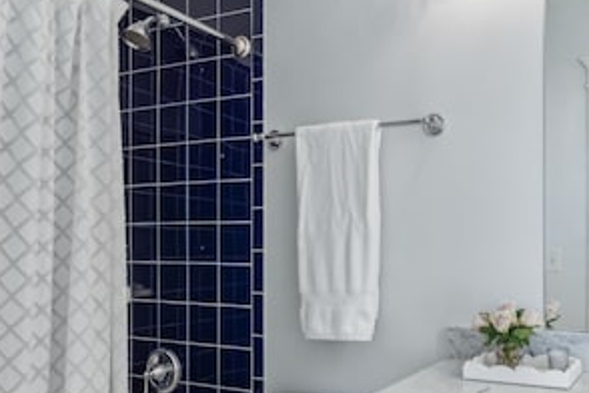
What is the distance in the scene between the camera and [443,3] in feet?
5.91

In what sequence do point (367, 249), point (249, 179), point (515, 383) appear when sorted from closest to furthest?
point (515, 383) < point (367, 249) < point (249, 179)

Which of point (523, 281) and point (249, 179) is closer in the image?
point (523, 281)

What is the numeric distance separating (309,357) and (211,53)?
1103mm

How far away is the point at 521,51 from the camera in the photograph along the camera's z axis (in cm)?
166

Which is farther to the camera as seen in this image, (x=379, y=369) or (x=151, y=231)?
(x=151, y=231)

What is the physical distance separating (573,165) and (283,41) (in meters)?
1.05

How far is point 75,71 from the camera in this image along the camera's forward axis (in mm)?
1517

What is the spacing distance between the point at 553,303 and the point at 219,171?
1.22 metres

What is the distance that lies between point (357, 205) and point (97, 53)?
2.56ft

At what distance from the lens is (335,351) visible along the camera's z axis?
77.3 inches

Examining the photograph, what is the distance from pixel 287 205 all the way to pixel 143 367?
0.86 metres

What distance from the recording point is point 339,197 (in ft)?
6.21

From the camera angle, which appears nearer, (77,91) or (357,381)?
(77,91)

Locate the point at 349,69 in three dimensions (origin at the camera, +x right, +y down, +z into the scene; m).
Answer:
(0.18, -0.40, 1.99)

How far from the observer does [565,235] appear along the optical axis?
156cm

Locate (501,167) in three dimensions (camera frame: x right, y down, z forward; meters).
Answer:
(0.58, -0.08, 1.67)

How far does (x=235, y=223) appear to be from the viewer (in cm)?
220

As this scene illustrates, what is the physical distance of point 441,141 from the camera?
178cm

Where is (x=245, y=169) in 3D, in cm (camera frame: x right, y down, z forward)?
(-15, -9, 219)

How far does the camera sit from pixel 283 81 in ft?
7.01

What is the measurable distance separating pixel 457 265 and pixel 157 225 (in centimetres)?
118

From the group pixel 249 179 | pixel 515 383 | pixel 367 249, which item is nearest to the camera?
pixel 515 383
